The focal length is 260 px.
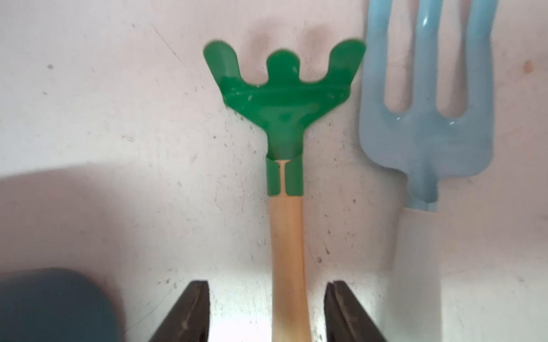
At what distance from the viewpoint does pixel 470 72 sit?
0.448 feet

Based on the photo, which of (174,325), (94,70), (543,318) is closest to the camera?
(174,325)

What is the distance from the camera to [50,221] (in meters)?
0.160

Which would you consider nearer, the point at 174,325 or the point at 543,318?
the point at 174,325

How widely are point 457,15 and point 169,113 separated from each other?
0.171 m

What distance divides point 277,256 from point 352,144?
2.66 inches

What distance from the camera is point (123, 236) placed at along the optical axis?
0.508ft

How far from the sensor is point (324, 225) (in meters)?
0.144

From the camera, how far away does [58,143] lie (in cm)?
16.1

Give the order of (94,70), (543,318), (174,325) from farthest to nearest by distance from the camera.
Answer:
(94,70) → (543,318) → (174,325)

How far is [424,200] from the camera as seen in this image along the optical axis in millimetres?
136

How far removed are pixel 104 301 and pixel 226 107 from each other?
120 mm

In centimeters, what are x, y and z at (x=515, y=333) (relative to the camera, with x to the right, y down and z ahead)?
(11.7, 7.3, 13.4)

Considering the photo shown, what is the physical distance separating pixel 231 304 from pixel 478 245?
13.1 cm

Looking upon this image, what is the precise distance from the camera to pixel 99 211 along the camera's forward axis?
0.157 metres

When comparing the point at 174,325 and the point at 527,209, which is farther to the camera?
the point at 527,209

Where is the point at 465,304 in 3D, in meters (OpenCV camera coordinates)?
(0.095, 0.061, 0.136)

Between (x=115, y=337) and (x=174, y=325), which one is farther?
(x=115, y=337)

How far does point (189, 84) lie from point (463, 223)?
0.165 metres

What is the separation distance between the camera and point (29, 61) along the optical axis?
0.166 meters

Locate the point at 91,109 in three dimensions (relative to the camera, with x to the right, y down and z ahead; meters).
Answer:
(-0.112, -0.036, 0.160)

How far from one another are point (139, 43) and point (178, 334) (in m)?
0.154

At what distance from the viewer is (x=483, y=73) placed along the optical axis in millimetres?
132
